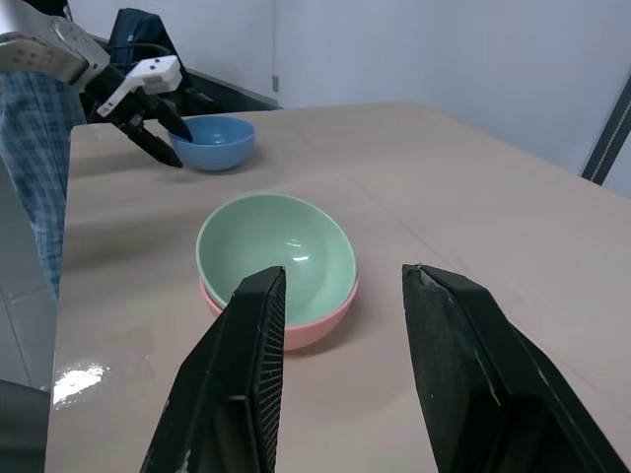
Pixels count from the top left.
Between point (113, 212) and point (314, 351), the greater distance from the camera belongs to point (113, 212).
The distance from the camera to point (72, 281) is 379mm.
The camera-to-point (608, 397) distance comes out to 309mm.
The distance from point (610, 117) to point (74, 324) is 1011mm.
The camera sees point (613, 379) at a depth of 324mm.
